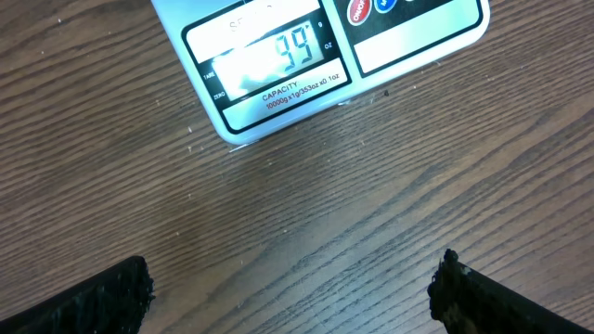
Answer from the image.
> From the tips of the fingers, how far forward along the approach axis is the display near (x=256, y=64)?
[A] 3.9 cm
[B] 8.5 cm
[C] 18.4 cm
[B] 8.5 cm
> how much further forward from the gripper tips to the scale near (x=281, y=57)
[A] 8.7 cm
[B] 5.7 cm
[A] 8.7 cm
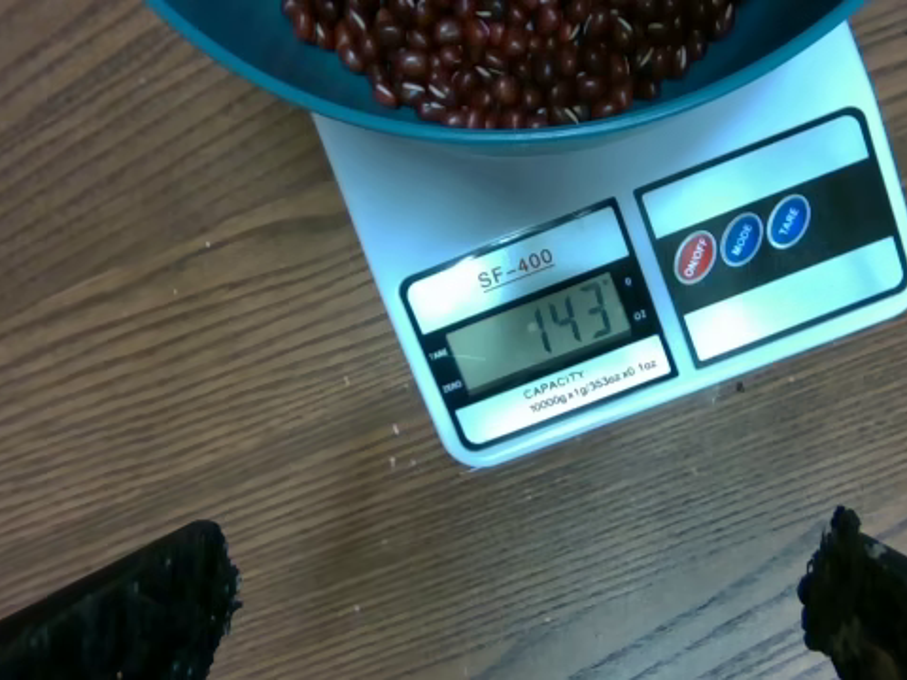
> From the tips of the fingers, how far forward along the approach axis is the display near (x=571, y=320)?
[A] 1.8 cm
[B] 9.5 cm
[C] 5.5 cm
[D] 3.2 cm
[B] 9.5 cm
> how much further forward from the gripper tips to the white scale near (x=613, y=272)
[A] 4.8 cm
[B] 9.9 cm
[B] 9.9 cm
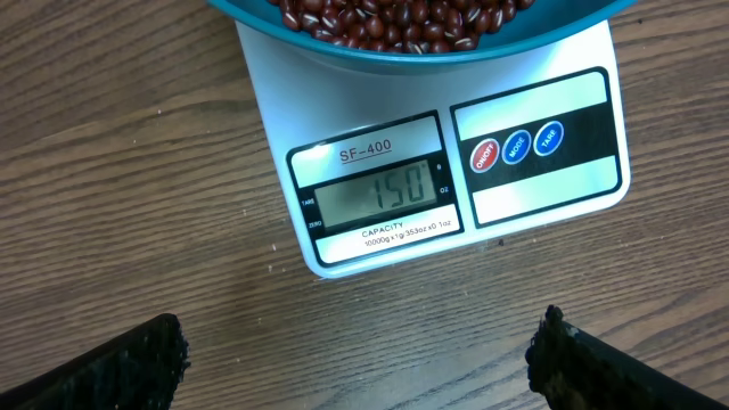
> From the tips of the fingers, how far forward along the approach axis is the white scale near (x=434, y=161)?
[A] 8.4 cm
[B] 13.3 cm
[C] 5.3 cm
[A] 8.4 cm
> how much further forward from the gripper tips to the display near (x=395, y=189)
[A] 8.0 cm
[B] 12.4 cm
[A] 8.0 cm
